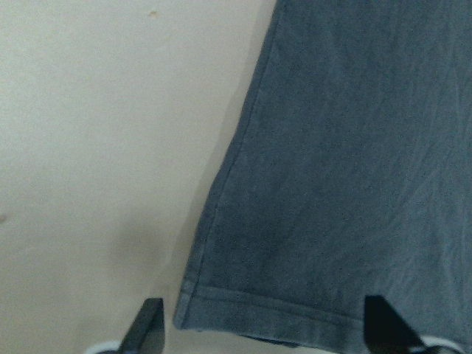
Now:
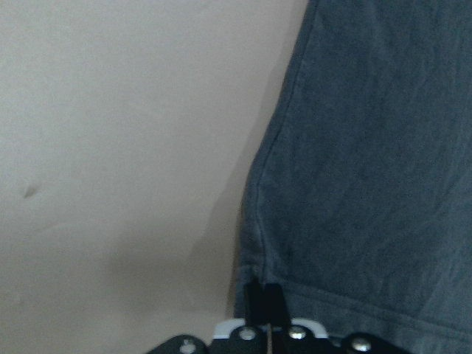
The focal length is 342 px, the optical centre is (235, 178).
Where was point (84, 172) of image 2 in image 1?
[52, 199]
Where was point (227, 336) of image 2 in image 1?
out of view
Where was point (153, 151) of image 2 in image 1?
[117, 178]
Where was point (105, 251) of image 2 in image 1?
[72, 270]
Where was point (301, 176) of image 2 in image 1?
[256, 196]
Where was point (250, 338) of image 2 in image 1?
out of view
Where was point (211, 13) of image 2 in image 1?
[172, 47]
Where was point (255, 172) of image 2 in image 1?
[212, 194]
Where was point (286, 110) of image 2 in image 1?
[242, 136]
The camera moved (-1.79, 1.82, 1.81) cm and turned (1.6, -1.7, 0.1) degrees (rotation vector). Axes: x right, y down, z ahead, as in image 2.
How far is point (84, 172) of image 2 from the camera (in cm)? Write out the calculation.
Match in image 1: (52, 199)
Lens distortion: small
Corrected for the turn = (52, 199) rotated by (-1.6, 1.7, -0.1) degrees = (65, 209)
Shift in y = 209 - 172 = 37 px
Pixels from centre = 209 - 178 = 31 px
Depth = (focal length × move down - pixels from centre × move ahead) / shift = (342 × 1.82 - 31 × 1.81) / 37 = (622.44 - 56.11) / 37 = 566.33 / 37 = 15.3 cm
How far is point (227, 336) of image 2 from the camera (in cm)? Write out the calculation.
Match in image 1: out of view, so can't triangulate
Depth by eye ≈ 10.9 cm
